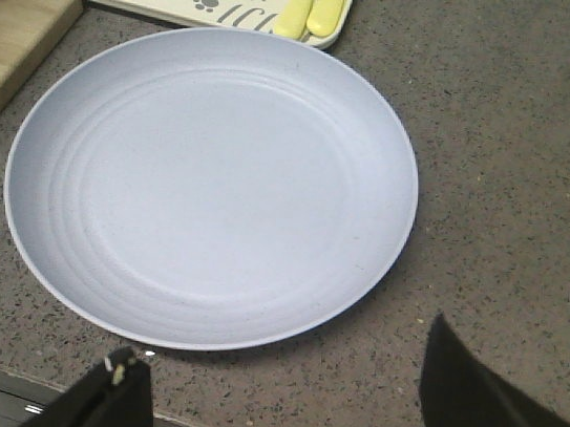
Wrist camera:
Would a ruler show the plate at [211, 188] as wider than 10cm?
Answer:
Yes.
